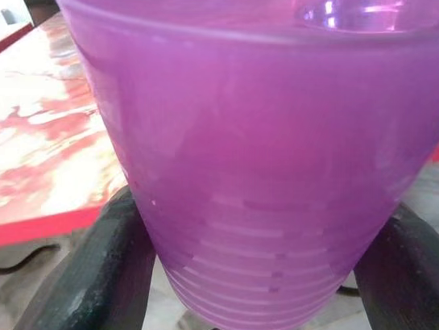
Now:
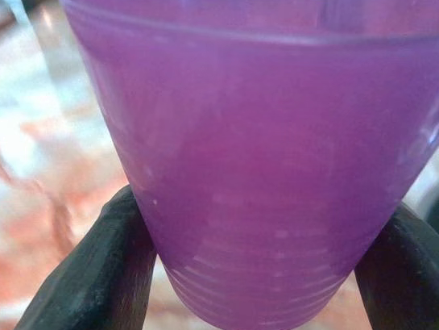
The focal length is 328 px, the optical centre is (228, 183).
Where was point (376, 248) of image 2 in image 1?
on the gripper
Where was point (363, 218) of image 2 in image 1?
on the gripper
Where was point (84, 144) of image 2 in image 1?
hidden
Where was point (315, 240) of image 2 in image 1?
on the gripper
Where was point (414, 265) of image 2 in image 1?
on the gripper
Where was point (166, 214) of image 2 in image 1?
on the gripper
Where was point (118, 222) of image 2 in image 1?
on the gripper
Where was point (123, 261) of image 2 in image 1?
on the gripper
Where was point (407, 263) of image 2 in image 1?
on the gripper
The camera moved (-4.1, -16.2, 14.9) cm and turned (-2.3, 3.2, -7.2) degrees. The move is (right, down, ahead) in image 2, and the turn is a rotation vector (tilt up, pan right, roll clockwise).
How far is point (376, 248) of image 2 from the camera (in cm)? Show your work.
In image 1: it moves with the camera, so can't triangulate
Depth by eye ~ 7.3 cm
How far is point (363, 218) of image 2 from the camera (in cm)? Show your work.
In image 1: it moves with the camera, so can't triangulate
Depth by eye ~ 6.2 cm
